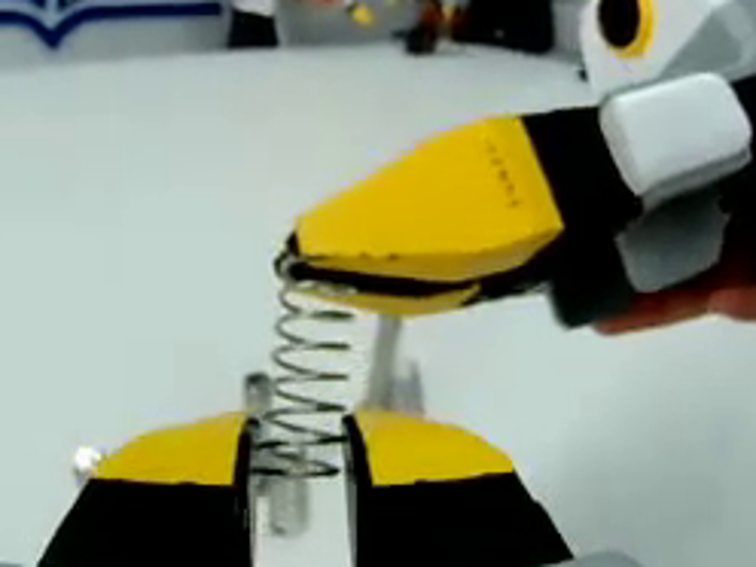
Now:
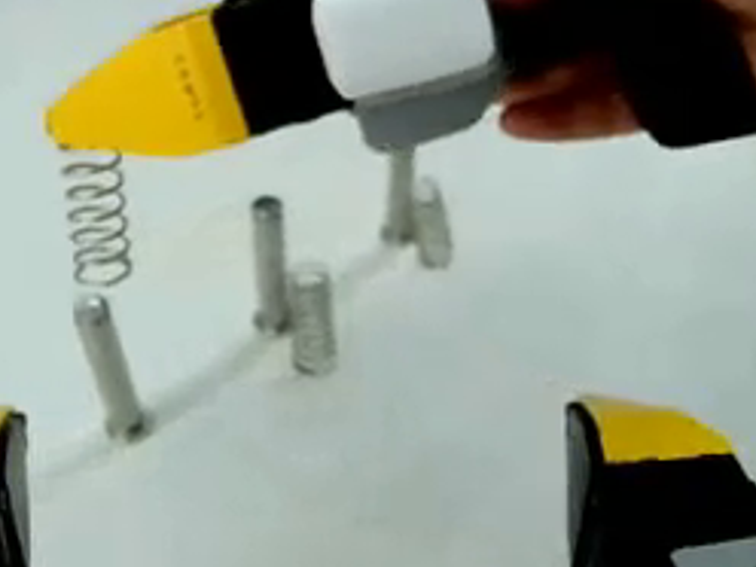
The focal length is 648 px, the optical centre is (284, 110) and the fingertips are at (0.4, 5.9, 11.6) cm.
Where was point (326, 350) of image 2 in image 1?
[300, 512]
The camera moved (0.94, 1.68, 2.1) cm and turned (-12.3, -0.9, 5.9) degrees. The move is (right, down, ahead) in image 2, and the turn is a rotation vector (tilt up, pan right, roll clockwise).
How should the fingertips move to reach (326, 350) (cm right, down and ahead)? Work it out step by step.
Same point in image 1: (300, 512)
Lens distortion: too large to triangulate
Estimated depth ≈ 22.9 cm
Right of the camera ≈ 1.6 cm
Down from the camera ≈ 8.9 cm
From the fingertips = (right, down, depth) − fingertips = (1.6, 8.9, 22.9) − (0.4, 5.9, 11.6) = (1.2, 3.0, 11.3) cm
Would the fingertips close on that exact spot? no
